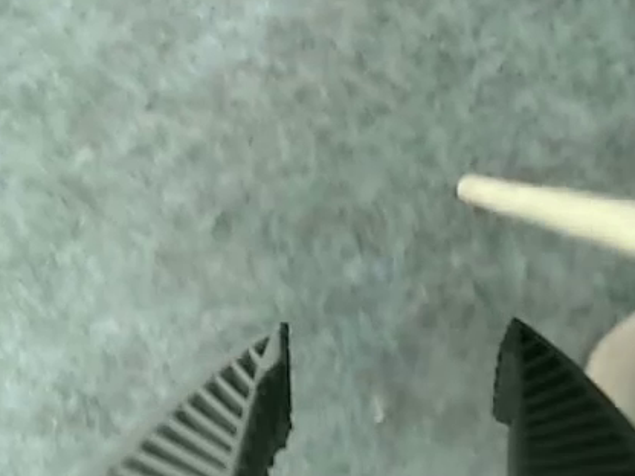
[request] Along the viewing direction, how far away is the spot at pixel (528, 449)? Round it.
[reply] 9 cm or so.
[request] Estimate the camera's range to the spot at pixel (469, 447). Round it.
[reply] The spot at pixel (469, 447) sits about 14 cm away.
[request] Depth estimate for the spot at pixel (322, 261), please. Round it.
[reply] It's roughly 15 cm from the lens.
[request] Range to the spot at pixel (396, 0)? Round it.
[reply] 15 cm.
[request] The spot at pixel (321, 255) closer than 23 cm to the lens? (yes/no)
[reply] Yes
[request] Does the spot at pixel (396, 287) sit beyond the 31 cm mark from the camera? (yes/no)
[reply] No
